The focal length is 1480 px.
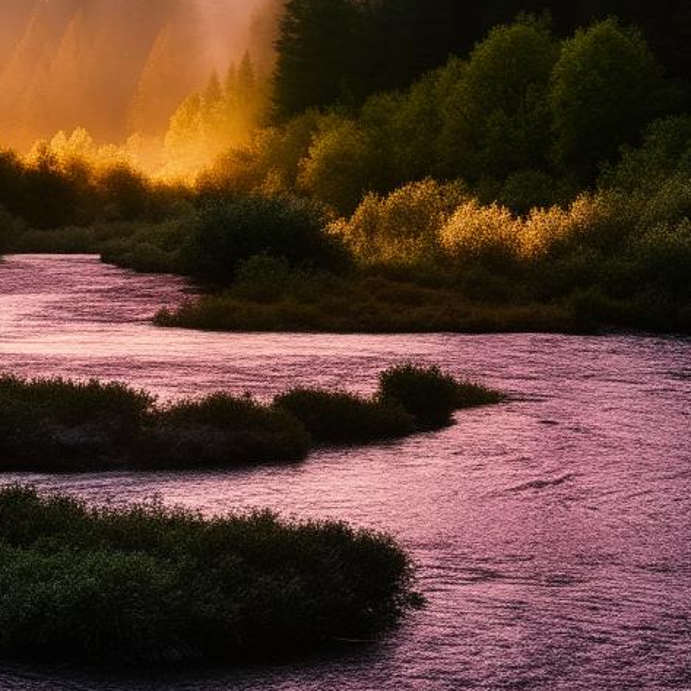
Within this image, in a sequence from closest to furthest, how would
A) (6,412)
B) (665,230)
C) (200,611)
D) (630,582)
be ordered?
(200,611)
(630,582)
(6,412)
(665,230)

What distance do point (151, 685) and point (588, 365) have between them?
76.8ft

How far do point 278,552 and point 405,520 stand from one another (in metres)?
4.62

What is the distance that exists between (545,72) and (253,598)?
66525 mm

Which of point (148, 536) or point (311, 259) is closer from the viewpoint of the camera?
point (148, 536)

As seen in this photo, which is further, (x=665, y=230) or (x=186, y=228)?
(x=186, y=228)

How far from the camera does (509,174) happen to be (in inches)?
2878

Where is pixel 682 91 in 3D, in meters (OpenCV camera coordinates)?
(15.91, -11.97, 69.30)

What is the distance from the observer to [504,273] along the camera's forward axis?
1941 inches

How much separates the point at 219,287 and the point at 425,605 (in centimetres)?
4277

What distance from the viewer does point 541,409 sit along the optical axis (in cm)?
2699

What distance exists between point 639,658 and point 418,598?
216 cm

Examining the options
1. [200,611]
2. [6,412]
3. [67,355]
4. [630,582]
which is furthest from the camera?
[67,355]

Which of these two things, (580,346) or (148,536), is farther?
(580,346)

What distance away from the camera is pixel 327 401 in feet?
79.9

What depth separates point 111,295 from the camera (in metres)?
51.3

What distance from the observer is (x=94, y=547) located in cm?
1334

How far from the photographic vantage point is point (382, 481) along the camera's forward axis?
20.3m

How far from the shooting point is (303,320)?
1719 inches

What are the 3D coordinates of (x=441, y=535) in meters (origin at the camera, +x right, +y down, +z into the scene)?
(1.09, 2.14, 17.11)

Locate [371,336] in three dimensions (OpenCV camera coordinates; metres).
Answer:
(0.73, -0.26, 41.47)

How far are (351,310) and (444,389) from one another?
18384 millimetres

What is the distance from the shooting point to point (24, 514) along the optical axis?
14.6m
